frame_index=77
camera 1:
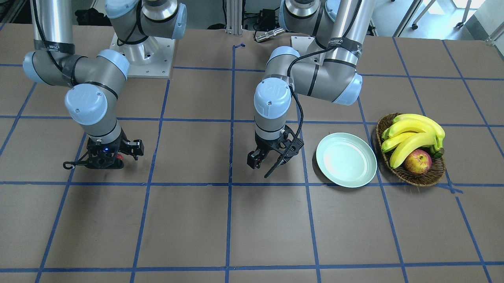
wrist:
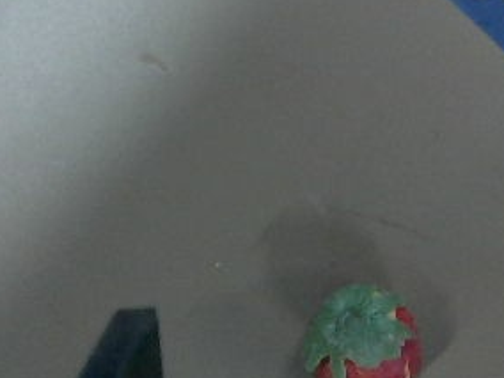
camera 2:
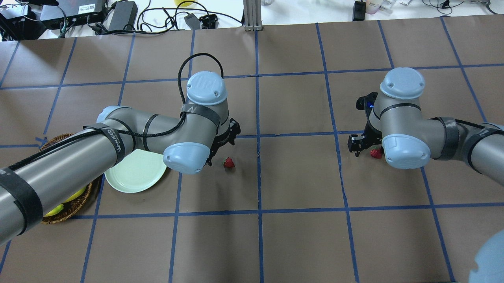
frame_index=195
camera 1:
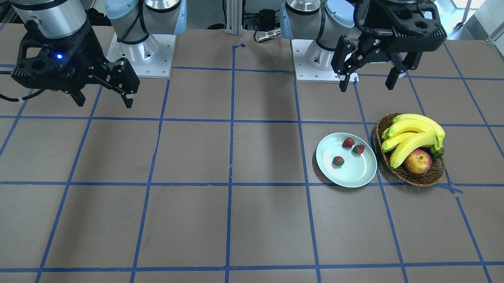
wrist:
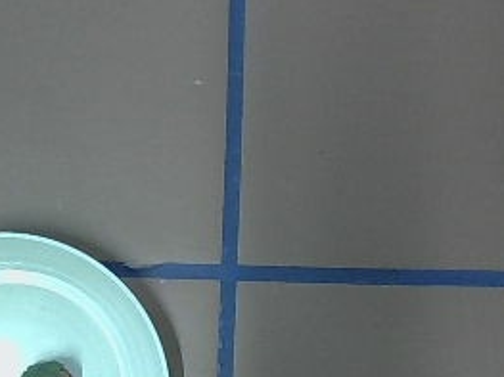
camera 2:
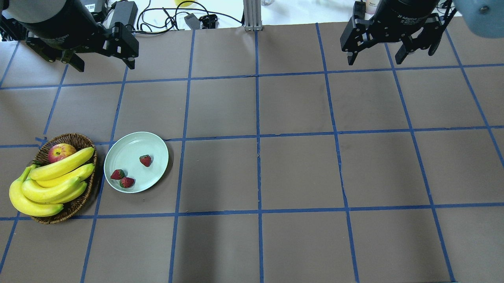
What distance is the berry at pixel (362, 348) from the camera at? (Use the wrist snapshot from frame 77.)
0.22 metres
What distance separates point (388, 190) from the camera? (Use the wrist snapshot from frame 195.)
0.55 metres
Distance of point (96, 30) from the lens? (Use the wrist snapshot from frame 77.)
0.23 metres
